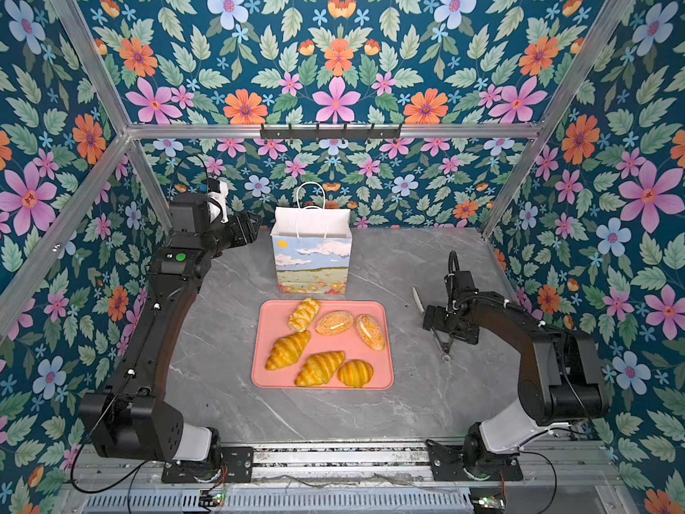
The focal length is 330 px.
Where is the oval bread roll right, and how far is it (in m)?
(371, 333), 0.915 m
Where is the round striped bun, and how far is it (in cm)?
(356, 373), 84.6 cm
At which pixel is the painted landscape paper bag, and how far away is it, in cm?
(312, 241), 85.9 cm
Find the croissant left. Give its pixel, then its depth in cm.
(287, 350), 88.6 cm
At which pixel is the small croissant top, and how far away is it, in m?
(300, 320), 0.948 m
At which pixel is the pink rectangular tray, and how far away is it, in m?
(348, 347), 0.938 m
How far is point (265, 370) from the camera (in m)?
0.897
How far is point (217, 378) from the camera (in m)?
0.889
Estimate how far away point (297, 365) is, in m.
0.905
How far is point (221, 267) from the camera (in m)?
1.135
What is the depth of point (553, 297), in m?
0.946
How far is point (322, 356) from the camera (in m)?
0.884
